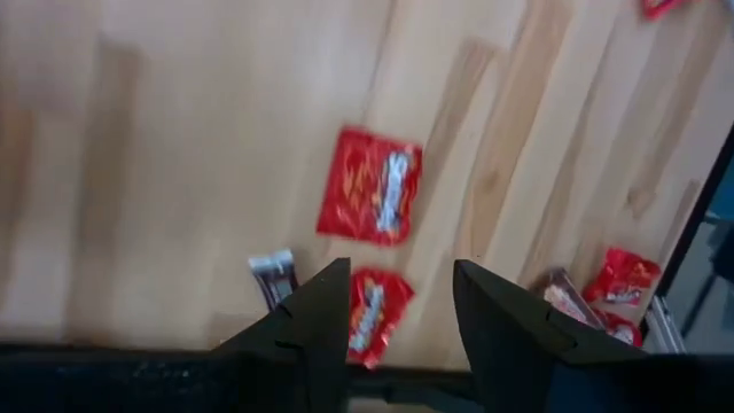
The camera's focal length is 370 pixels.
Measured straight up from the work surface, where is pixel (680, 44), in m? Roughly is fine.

approx. 0.00 metres

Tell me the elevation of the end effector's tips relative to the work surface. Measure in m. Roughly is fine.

approx. 0.17 metres

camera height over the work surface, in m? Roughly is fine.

approx. 0.27 metres

